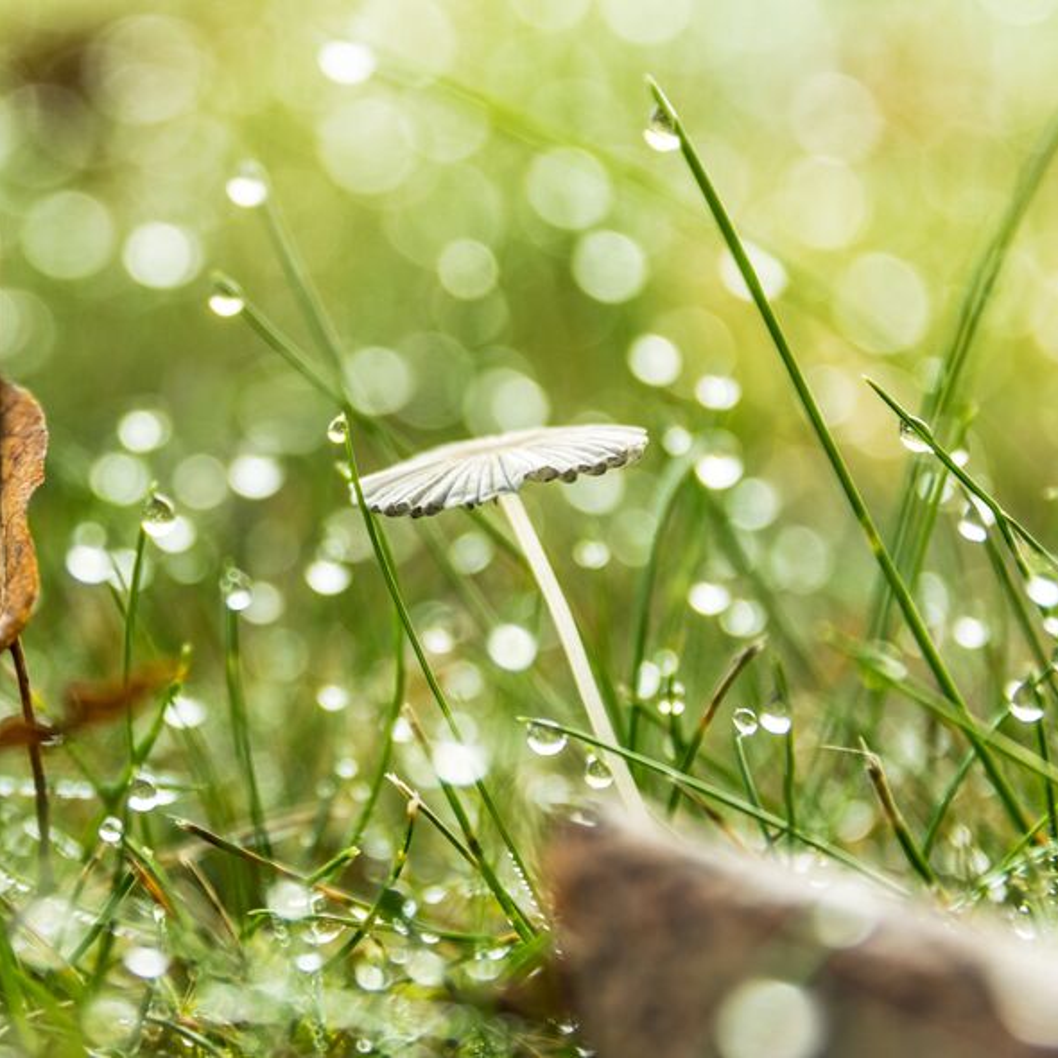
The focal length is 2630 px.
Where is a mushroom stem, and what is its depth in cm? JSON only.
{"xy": [572, 650], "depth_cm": 27.2}
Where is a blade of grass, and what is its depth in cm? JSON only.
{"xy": [834, 458], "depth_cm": 27.6}
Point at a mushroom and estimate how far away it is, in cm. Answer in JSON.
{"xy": [504, 483], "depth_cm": 26.7}
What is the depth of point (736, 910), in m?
0.224
